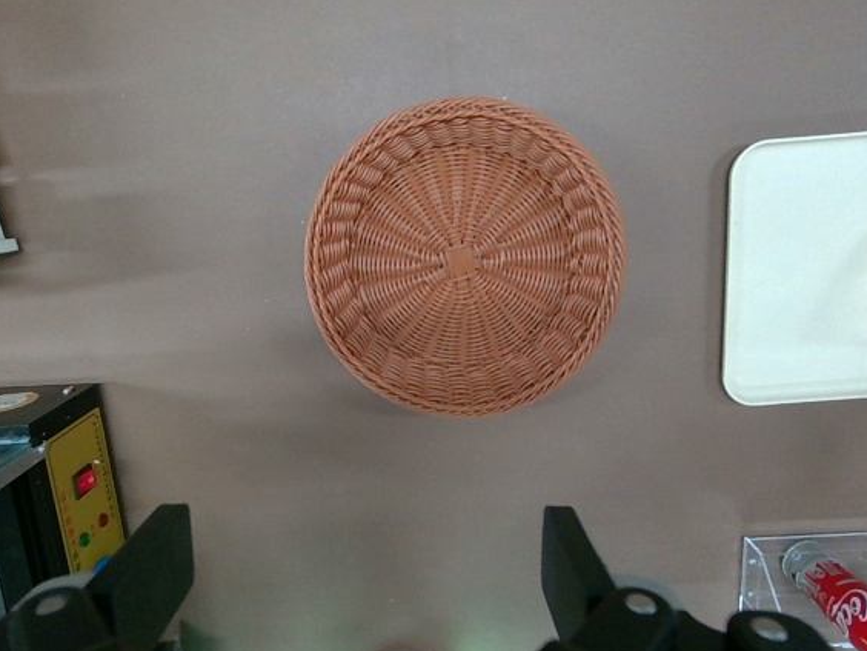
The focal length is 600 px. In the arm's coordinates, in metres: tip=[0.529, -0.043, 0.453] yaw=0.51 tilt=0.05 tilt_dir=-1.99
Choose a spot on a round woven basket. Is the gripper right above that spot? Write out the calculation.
Round woven basket: at (466, 254)
Going straight down, the gripper lands at: (420, 288)
Error right in the image ≈ 0.045 m
Error up in the image ≈ 0.034 m
Image right, in the arm's axes = (cos(yaw), sin(yaw)) = (cos(0.51), sin(0.51)) = (0.873, 0.488)
Image up, in the arm's axes = (-sin(yaw), cos(yaw)) = (-0.488, 0.873)
Move = error right × image right + error up × image up = 0.045 × (0.873, 0.488) + 0.034 × (-0.488, 0.873) = (0.023, 0.052) m
New position = tip + move = (0.529, -0.043) + (0.023, 0.052) = (0.552, 0.009) m
Length of the move = √(0.023² + 0.052²) = 0.057 m
Lined up (within 0.02 m)? 0.057 ≥ 0.02, so no
